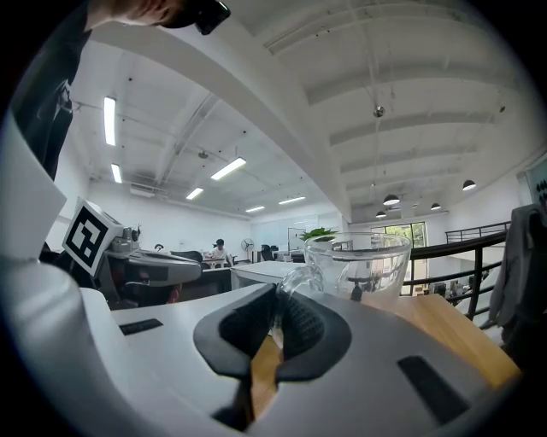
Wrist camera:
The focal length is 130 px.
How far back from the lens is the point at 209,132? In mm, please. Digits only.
2665
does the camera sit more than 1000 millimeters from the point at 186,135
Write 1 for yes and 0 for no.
1
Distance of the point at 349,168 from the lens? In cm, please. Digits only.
423
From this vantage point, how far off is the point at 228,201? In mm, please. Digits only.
6666
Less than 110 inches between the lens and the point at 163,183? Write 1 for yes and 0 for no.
0
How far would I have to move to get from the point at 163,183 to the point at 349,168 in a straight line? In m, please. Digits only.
7.58
